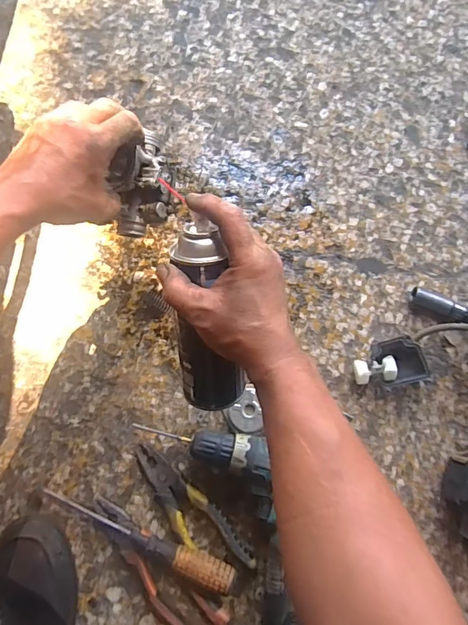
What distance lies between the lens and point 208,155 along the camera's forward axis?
0.646 meters

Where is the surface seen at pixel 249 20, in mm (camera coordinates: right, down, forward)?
(25, -474, 672)

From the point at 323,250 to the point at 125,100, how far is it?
378mm

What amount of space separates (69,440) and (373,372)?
0.394 meters

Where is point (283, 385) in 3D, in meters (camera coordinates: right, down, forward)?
(0.034, 0.048, 0.327)

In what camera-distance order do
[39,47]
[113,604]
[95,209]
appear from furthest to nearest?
[39,47] > [113,604] > [95,209]

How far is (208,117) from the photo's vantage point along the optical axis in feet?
2.141

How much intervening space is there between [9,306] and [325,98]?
0.555 metres

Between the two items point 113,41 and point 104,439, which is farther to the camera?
point 113,41

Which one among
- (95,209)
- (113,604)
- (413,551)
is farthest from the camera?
(113,604)

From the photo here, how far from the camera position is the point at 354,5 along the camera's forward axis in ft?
2.238

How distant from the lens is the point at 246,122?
0.653 metres

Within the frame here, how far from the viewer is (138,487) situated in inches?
23.02

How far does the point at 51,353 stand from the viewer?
1.997 feet

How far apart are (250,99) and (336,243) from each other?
0.854 feet

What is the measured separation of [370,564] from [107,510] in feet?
1.233

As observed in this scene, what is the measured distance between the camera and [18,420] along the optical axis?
23.45 inches

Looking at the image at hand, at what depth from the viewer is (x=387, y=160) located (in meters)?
0.650

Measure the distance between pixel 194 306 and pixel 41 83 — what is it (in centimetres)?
54.8

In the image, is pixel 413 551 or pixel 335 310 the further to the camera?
pixel 335 310

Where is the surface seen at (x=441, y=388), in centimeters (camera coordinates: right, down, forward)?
(27.0, 9.4, 60.9)

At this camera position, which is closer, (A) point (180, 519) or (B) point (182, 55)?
(A) point (180, 519)

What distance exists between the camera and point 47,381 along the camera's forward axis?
60.6cm
